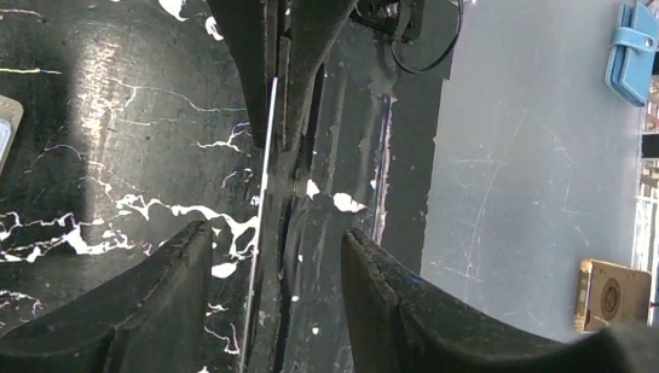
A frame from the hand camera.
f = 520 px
Operator: Let me know the depth of the spot at <451, 190>. (in inches)
Robot: 17.5
Operator: depth of the spot at <531, 316>
(in inches)
Robot: 21.0
Operator: camera to the spot at <537, 284> distance pls
(in inches)
Robot: 21.2
Operator: distance from camera to the spot at <391, 63>, in inches?
Robot: 15.6
Operator: The spot at <52, 0> is how far from the camera, in inches?
Robot: 9.6
